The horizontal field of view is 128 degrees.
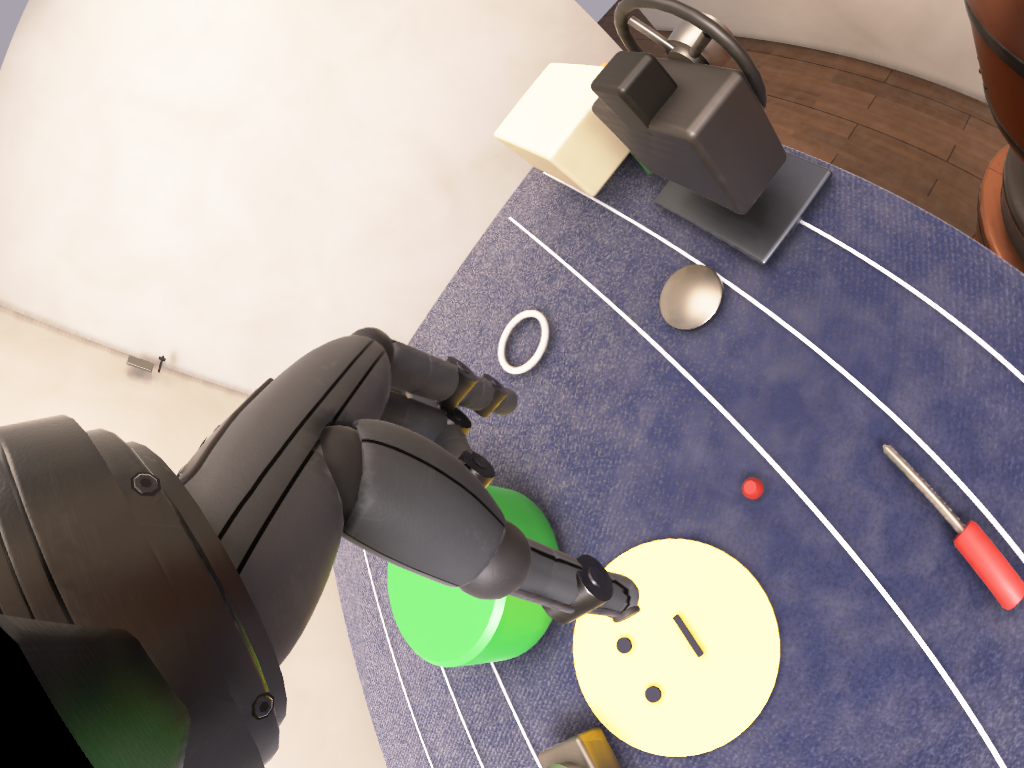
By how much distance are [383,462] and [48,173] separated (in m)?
1.988

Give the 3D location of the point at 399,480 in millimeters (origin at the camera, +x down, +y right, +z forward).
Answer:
(17, -20, 77)

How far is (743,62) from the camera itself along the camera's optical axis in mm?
308

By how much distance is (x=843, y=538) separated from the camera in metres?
0.337

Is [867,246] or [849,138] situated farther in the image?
[849,138]

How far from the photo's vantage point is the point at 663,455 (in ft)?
1.688

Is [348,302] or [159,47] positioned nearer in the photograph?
[159,47]

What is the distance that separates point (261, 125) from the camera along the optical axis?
123.1cm

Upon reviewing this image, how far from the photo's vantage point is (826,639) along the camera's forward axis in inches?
12.31

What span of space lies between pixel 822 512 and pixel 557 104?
0.646 m

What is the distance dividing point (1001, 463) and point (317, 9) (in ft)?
6.157

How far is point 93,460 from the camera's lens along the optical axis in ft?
0.116

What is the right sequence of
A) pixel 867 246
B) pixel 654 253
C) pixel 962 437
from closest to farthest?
pixel 962 437 < pixel 867 246 < pixel 654 253

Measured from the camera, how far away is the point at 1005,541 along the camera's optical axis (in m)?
0.212

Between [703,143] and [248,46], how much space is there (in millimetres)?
1526

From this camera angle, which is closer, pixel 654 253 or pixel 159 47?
pixel 654 253

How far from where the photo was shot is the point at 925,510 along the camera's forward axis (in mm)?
283

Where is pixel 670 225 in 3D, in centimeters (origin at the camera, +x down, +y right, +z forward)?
(-22.6, 22.6, 60.1)

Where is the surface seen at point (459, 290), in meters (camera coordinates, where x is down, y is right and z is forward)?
(-0.201, -0.113, 0.966)

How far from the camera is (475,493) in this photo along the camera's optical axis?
0.087 m

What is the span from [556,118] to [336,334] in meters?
1.523

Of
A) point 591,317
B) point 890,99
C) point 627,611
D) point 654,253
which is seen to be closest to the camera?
point 627,611

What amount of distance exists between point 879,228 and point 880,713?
1.631 feet
